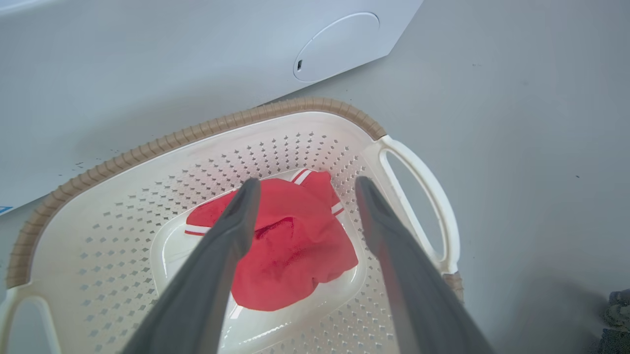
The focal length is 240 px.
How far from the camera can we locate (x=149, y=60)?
0.636ft

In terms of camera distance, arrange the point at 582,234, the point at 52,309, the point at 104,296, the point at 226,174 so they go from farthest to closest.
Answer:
the point at 582,234, the point at 226,174, the point at 104,296, the point at 52,309

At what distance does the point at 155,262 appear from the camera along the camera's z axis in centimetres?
27.0

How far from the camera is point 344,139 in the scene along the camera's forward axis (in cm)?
27.0

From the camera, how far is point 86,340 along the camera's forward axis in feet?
0.57

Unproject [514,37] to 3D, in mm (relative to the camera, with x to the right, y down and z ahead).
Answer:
(350, -231, 404)

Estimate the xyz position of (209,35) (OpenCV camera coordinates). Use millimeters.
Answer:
(-85, -111, 196)

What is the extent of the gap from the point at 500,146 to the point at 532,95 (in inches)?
4.53

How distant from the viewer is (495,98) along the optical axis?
382 millimetres

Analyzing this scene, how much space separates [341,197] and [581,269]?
394mm

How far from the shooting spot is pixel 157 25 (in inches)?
6.61

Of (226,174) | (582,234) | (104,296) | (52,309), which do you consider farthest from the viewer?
(582,234)

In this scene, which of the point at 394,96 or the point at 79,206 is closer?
the point at 79,206

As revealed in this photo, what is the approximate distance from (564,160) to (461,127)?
186mm

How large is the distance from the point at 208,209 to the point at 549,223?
49.7 cm

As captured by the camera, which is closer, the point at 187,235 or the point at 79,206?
the point at 79,206

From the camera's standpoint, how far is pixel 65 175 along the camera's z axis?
304 millimetres

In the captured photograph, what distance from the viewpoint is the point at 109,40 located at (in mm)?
162

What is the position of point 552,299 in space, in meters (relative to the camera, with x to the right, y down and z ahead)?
(0.357, 0.192, 0.341)

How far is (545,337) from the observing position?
333 millimetres

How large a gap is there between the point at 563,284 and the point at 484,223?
0.16 meters

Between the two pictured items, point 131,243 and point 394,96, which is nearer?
point 131,243

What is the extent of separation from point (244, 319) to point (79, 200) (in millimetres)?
219
